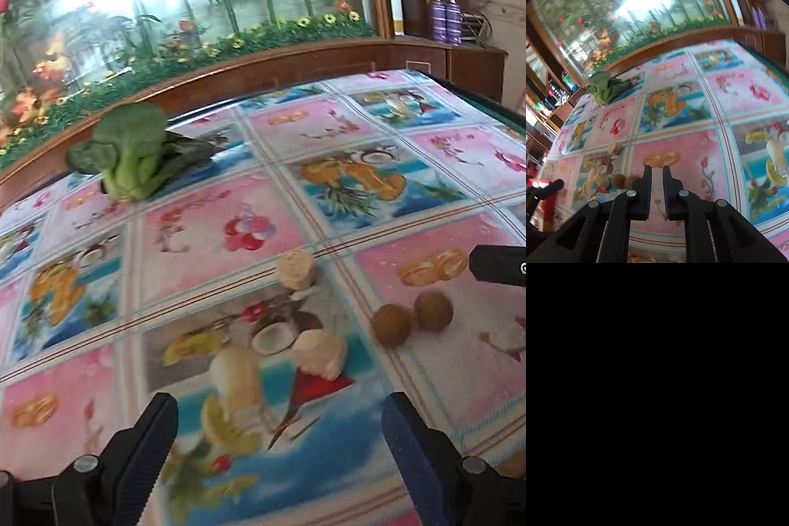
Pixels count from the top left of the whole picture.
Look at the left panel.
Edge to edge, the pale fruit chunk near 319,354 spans 0.025 m.
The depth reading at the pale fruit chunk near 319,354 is 0.151 m.
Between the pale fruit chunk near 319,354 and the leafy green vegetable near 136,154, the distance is 0.268 m.
